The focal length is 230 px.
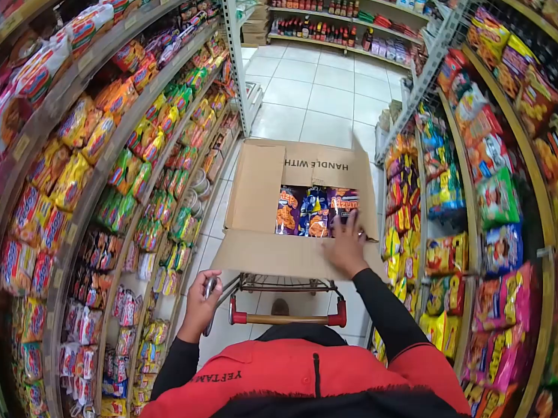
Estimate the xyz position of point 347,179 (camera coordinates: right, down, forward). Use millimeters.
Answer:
(222, -94, 718)

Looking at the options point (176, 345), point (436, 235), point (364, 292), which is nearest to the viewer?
point (176, 345)

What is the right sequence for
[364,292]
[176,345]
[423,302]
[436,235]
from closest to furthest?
[176,345] < [364,292] < [423,302] < [436,235]

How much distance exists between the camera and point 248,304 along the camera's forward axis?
126.0 cm

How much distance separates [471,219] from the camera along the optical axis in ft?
1.869

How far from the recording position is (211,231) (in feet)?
4.652

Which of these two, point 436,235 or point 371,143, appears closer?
point 436,235

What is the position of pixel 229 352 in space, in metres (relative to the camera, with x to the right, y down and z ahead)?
(-0.067, 0.192, 0.261)

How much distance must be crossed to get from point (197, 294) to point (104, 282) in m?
0.474

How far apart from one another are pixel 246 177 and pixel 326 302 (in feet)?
2.970

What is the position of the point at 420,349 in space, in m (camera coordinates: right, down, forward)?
(0.223, 0.222, 0.262)

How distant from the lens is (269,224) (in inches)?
25.61

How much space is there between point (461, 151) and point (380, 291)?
70.6cm

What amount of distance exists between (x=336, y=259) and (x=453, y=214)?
2.518 ft

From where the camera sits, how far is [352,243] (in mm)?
508

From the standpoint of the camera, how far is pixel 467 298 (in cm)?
48.1

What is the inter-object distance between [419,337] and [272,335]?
316 mm

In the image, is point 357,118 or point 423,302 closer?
point 423,302

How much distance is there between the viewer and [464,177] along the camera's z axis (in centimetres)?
63.8

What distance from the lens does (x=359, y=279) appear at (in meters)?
0.443

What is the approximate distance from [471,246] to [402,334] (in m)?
0.452

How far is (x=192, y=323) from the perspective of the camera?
0.353 metres

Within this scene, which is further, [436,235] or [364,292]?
[436,235]
